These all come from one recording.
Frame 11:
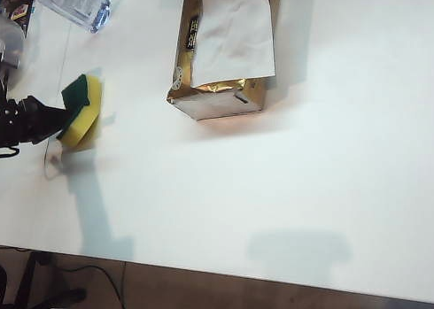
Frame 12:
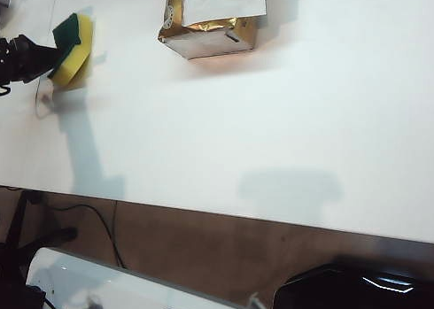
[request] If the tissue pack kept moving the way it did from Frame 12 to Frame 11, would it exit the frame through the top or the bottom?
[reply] the bottom
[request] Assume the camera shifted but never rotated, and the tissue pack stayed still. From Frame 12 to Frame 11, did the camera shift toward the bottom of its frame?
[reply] no
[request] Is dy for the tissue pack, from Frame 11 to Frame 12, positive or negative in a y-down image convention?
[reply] negative
